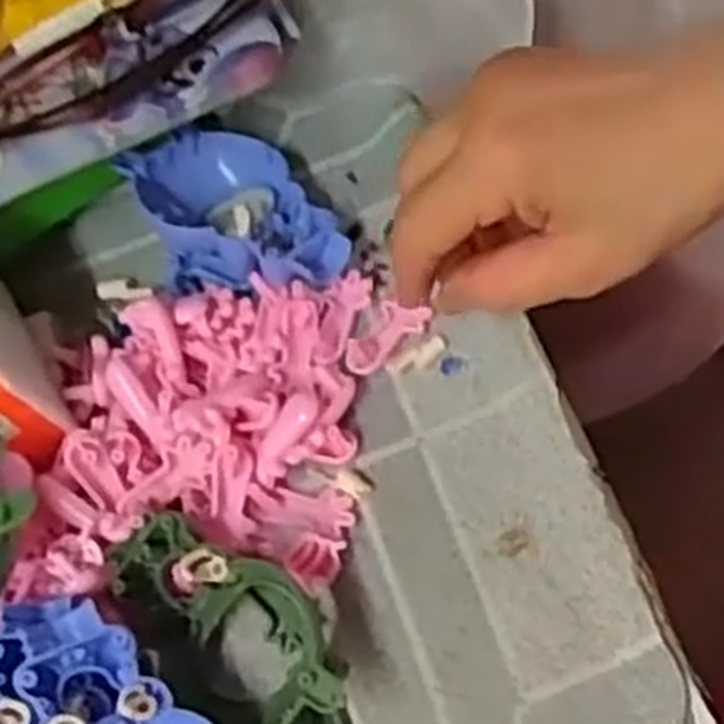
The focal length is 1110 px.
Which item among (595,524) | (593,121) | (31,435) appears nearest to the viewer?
(593,121)

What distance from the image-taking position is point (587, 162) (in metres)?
0.323

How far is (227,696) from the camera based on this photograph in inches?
14.95

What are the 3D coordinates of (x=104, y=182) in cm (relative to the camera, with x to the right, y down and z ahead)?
(-10.5, -7.3, 48.9)

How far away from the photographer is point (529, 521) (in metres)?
0.387

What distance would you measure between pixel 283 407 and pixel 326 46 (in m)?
0.172

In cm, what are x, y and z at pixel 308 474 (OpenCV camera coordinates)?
(-1.9, 4.2, 41.5)

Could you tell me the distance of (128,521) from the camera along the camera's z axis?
399 millimetres

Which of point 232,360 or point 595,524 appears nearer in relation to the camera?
point 595,524

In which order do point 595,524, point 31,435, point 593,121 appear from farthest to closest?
point 31,435 > point 595,524 > point 593,121

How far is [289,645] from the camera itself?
387mm

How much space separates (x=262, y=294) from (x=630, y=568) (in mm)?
177

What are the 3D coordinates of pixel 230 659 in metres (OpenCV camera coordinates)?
(-0.046, 0.106, 0.394)

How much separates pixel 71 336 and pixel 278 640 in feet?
0.512

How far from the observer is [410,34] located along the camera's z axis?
1.576 feet

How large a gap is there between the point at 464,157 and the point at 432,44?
16.5 centimetres

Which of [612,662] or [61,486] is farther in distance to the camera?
[61,486]

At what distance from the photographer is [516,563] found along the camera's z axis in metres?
0.381

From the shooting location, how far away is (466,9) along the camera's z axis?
0.481 m

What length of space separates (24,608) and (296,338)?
137 mm

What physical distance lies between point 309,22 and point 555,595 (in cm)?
27.4

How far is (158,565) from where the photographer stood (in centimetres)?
39.7
